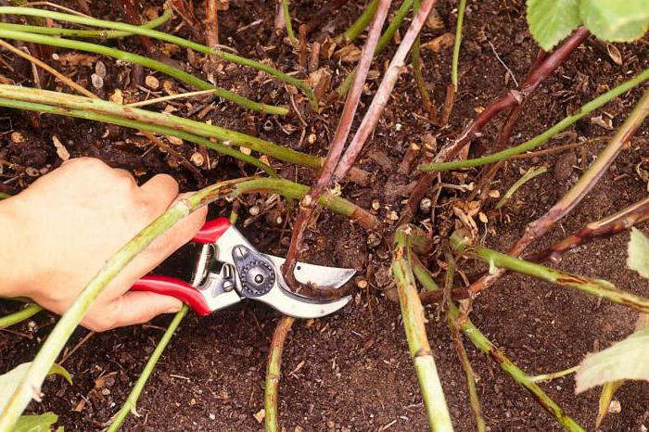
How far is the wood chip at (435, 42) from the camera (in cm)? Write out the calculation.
Opposite edges: (422, 47), (453, 34)
Real size ≈ 2.3 cm
Size in pixels = √((453 − 422)² + (47 − 34)²) = 34 px
Focal length ≈ 800 px
Depth = focal length × real size ÷ size in pixels = 800 × 2.3 ÷ 34 = 54.1 cm
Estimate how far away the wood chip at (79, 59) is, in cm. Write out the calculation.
Opposite edges: (58, 58), (96, 60)
Real size ≈ 2.5 cm
Size in pixels = √((96 − 58)² + (60 − 58)²) = 38 px
Depth = focal length × real size ÷ size in pixels = 800 × 2.5 ÷ 38 = 52.6 cm
